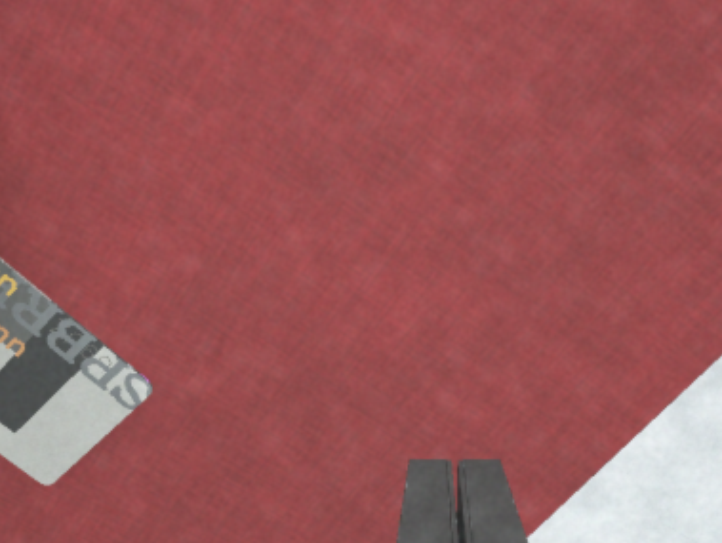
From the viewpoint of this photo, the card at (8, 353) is one hundred eighty-one millimetres away.
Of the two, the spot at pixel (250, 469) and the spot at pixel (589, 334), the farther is the spot at pixel (250, 469).
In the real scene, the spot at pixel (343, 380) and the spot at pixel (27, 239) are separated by ninety millimetres, point to point.
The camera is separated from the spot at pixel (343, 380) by one hundred seventy-five millimetres.
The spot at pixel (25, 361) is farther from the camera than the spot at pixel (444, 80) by thirty-eight millimetres.
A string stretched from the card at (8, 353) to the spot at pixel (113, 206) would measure fifty-six millimetres.
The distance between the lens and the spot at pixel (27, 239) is one hundred sixty-eight millimetres.
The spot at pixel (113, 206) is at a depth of one hundred sixty-two millimetres.
